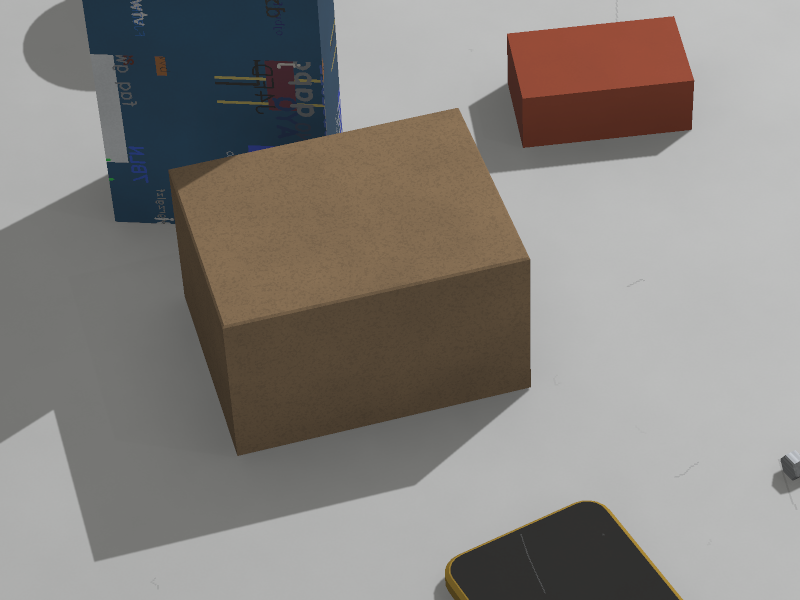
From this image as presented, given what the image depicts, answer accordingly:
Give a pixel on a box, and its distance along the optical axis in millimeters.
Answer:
(352, 279), 980 millimeters

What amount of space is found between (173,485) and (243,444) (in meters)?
0.03

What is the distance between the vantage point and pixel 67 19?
3.969 feet

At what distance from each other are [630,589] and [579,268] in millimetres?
175

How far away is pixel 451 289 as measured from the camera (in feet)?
3.23

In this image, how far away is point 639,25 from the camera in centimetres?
114.8

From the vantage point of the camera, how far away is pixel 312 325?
977 mm

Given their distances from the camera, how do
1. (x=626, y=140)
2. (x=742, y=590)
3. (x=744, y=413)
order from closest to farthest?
(x=742, y=590) < (x=744, y=413) < (x=626, y=140)

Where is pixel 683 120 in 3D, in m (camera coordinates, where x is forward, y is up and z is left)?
(1.135, 0.076, -0.121)

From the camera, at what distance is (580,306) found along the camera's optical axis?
1065mm

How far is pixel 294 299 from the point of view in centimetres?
97.3

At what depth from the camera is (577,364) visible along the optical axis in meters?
1.04

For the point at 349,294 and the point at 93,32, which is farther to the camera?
the point at 93,32

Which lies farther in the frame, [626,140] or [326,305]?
[626,140]

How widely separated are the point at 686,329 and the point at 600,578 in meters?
0.14

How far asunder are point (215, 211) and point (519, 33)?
20.1cm

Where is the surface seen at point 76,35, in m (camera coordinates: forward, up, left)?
(1.201, 0.119, 0.146)

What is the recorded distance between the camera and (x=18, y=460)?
40.00 inches
